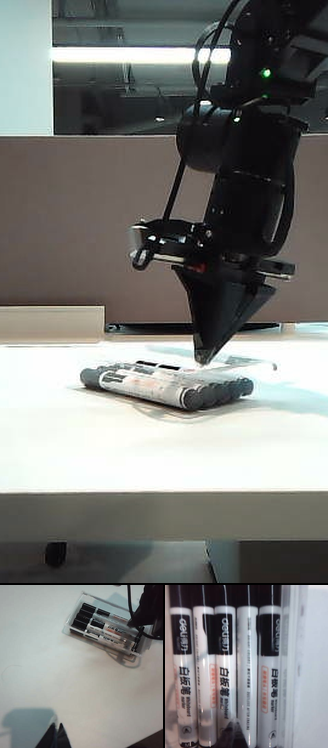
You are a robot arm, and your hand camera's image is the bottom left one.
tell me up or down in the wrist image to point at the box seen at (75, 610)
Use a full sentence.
To aim directly at the box seen at (75, 610), the end effector must shift, in its own camera frame, up.

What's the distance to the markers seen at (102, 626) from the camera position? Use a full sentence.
The markers seen at (102, 626) sit 32.7 centimetres from the camera.

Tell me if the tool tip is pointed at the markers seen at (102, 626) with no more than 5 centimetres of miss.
no

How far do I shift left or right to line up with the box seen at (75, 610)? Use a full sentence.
The left/right displacement of the box seen at (75, 610) relative to the tool tip is 1.5 centimetres to the right.

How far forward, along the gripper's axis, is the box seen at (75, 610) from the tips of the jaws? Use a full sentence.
The forward offset of the box seen at (75, 610) from the gripper's fingertips along the tool axis is 29.2 centimetres.

